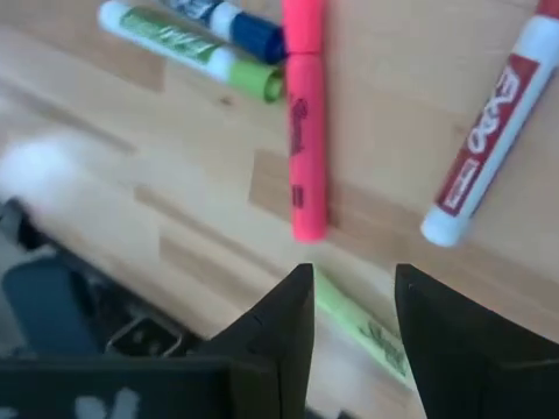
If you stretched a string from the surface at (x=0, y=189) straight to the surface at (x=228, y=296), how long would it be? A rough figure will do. Looks like 30 cm.
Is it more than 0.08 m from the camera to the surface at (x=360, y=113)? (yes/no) Yes.
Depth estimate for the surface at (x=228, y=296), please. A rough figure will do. The surface at (x=228, y=296) sits about 28 cm away.
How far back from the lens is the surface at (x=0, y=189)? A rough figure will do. It's 42 cm away.
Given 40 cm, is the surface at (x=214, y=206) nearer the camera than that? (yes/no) Yes.
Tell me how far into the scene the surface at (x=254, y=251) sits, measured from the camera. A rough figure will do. Close to 25 cm.
